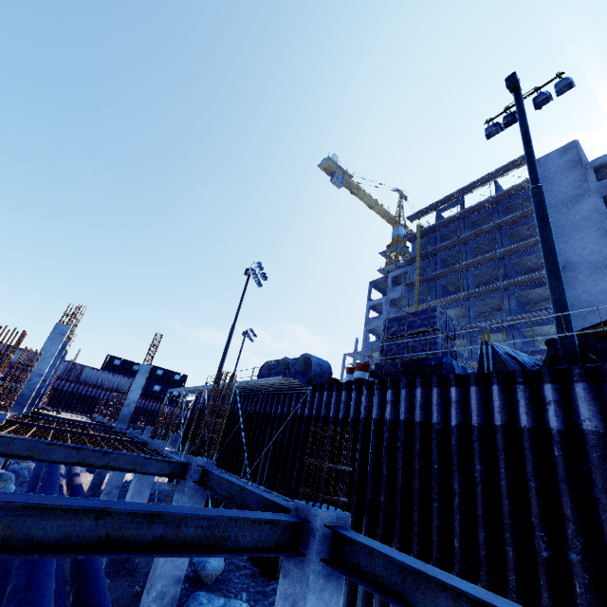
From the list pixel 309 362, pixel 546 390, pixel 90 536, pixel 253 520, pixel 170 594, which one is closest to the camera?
pixel 90 536

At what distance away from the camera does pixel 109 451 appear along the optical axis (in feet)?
22.7

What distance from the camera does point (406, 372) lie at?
407 inches

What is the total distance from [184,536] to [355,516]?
271 inches

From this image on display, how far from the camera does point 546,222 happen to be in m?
8.39

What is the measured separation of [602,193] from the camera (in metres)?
28.5

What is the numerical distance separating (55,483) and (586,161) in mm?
49883

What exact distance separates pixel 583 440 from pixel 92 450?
1003 cm

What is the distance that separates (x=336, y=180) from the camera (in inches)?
2311

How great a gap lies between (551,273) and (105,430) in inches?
751

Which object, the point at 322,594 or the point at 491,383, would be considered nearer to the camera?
the point at 322,594

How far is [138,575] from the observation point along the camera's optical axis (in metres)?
9.76

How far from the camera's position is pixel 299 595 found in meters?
3.75

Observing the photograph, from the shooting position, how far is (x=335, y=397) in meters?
11.1

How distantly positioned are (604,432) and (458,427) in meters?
2.61

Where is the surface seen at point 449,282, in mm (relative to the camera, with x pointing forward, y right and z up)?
(38281, 18363, 2692)

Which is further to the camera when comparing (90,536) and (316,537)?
(316,537)

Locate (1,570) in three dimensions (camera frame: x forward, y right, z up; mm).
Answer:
(6621, -6590, -5824)

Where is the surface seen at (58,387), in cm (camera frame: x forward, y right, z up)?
(3681, -2974, -1018)

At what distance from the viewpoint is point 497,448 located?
654cm

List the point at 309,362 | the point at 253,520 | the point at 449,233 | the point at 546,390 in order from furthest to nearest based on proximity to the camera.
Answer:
the point at 449,233, the point at 309,362, the point at 546,390, the point at 253,520

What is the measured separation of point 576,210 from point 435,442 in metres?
34.6
